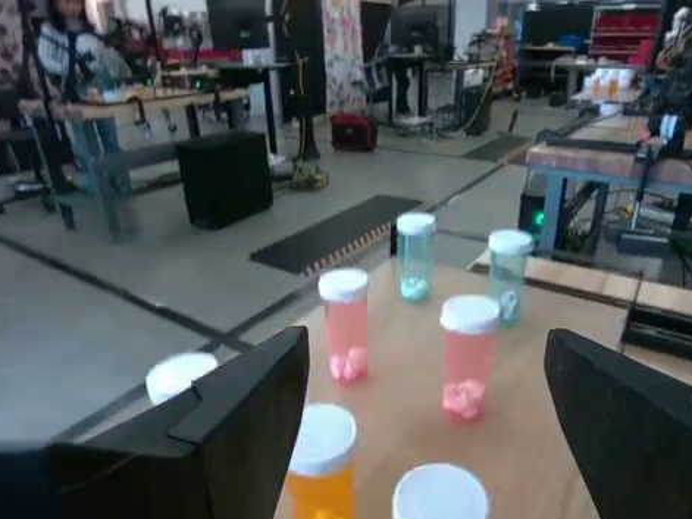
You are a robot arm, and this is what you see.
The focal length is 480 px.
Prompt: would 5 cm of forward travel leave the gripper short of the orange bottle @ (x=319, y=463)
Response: nope

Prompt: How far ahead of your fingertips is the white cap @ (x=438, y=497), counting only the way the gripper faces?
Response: 0.7 cm

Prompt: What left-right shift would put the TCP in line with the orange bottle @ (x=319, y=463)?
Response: 3.3 cm left

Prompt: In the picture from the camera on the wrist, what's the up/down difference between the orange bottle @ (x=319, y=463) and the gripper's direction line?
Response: 5.2 cm down

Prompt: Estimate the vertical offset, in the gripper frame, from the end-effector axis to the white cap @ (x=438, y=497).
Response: 5.1 cm down

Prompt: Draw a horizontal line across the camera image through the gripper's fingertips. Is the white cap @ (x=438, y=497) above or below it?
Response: below

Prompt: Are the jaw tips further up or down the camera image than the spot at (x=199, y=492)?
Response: up

